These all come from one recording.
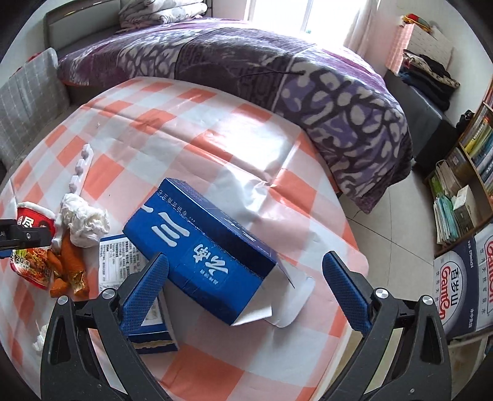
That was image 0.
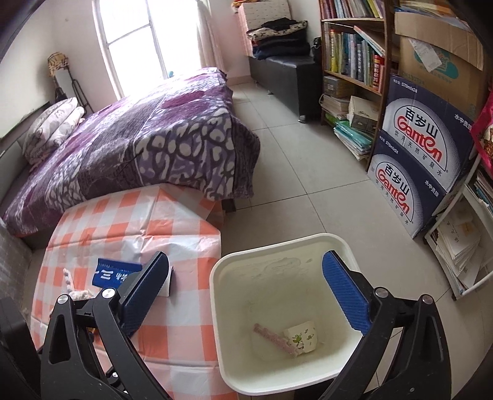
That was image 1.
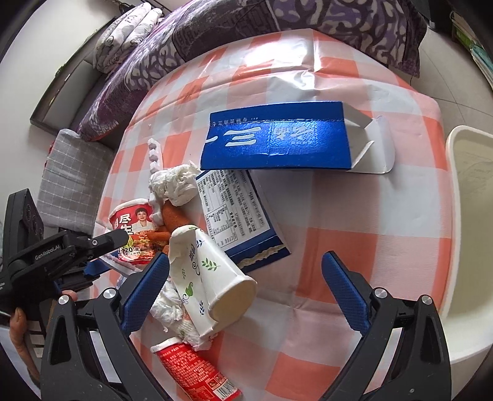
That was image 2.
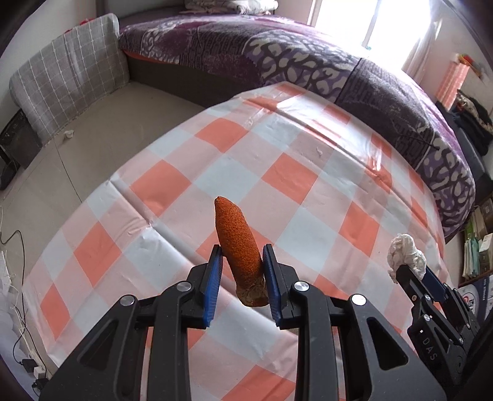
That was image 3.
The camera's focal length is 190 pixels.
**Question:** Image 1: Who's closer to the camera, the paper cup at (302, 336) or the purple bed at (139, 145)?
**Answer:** The paper cup

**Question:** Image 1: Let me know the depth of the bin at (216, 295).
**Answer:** Approximately 25.0 cm

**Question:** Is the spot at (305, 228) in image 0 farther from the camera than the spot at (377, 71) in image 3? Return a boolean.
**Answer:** False

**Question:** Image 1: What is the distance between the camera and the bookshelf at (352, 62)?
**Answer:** Approximately 60.2 cm

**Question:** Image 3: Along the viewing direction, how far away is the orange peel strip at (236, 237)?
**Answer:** Approximately 10.9 cm

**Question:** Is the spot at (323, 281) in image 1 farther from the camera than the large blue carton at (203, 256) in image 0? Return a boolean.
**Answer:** True

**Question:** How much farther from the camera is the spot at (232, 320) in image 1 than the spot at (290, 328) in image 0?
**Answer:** 14.9 cm

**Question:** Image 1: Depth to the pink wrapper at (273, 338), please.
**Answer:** Approximately 34.8 cm

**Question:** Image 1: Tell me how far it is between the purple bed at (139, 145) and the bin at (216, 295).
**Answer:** Approximately 43.1 cm

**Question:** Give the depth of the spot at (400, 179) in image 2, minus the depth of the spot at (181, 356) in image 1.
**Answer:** -7.4 cm

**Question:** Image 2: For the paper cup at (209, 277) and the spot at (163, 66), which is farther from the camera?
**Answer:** The spot at (163, 66)

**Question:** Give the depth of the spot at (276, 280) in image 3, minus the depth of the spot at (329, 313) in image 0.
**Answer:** -5.9 cm

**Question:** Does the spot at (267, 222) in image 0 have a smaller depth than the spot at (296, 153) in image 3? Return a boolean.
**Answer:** True

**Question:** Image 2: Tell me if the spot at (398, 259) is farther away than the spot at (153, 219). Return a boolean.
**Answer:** False

